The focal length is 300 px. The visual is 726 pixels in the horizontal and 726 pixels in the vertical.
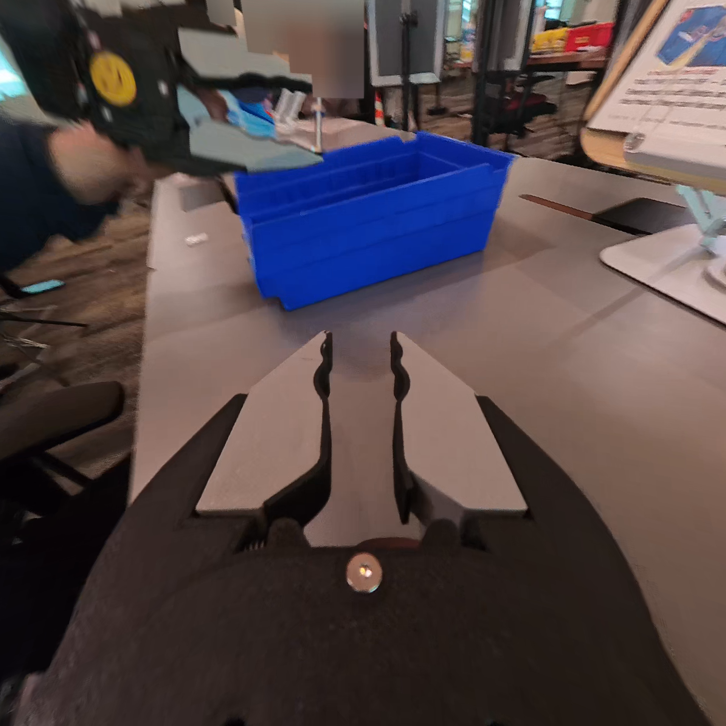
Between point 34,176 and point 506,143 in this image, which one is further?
point 506,143

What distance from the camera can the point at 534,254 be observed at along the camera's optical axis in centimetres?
37.1

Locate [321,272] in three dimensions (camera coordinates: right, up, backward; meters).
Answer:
(-0.044, 0.097, -0.327)

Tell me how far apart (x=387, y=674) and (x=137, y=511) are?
0.055 metres

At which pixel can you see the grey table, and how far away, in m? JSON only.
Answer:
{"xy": [550, 393], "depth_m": 0.232}

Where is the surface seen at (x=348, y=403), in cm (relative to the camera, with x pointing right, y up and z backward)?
(-1.2, -3.3, -24.9)

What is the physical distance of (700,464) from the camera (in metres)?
0.183

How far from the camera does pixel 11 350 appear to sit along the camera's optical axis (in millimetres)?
1781

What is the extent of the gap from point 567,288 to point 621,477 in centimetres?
20.6

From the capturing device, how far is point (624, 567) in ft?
0.178

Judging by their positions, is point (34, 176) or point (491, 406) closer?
point (491, 406)

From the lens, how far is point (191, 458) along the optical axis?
0.073 m

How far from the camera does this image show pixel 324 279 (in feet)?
1.096

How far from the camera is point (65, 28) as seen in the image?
15.2 centimetres

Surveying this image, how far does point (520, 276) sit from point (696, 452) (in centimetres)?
21.9

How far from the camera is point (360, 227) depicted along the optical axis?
0.304 metres

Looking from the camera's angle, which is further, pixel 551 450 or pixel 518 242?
pixel 518 242

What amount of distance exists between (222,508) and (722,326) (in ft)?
1.276
